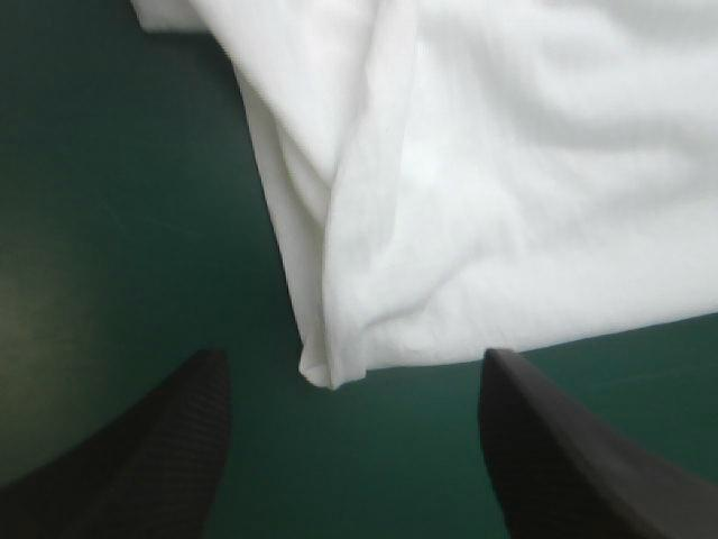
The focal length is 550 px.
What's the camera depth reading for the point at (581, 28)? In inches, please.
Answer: 9.1 inches
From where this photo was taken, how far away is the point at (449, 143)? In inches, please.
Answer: 9.0 inches
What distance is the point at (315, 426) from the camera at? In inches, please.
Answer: 9.2 inches
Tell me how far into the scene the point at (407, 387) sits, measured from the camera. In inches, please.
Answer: 9.4 inches
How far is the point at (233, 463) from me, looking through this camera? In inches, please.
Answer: 9.0 inches
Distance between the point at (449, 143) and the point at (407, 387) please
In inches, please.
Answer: 4.1 inches
